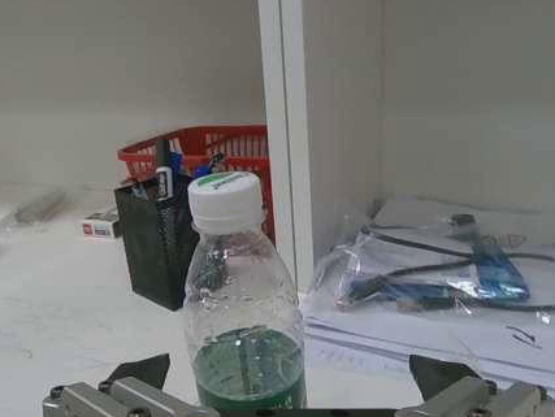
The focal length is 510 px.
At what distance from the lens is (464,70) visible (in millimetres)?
588

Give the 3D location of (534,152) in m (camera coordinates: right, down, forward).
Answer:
(0.289, -0.062, 0.582)

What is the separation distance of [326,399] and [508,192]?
386mm

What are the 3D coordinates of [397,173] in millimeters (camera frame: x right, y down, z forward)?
(152, -44, 660)

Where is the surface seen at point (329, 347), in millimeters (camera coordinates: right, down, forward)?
(41, 110, 396)

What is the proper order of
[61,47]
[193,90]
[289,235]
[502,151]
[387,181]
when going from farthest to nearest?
[61,47]
[193,90]
[387,181]
[502,151]
[289,235]

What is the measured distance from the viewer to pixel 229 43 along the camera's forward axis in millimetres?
708

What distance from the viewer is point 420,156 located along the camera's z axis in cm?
63.9

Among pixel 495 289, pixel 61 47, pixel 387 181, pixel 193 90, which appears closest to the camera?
pixel 495 289

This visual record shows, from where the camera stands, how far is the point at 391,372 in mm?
365

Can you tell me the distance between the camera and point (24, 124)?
931mm

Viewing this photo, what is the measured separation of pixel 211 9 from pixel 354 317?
48.2 cm

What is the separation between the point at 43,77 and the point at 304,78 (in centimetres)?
63.0

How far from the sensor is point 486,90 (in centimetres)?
58.5

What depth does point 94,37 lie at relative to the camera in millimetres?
797

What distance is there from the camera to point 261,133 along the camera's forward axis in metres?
0.704

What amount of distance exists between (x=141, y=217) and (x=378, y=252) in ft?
0.723

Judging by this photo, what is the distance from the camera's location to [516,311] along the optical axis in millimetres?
405

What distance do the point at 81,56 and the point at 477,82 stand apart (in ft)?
1.947

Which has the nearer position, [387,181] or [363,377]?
[363,377]

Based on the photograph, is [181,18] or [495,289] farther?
[181,18]

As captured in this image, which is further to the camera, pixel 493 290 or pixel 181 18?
pixel 181 18

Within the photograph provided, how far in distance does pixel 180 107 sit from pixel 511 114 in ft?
1.487
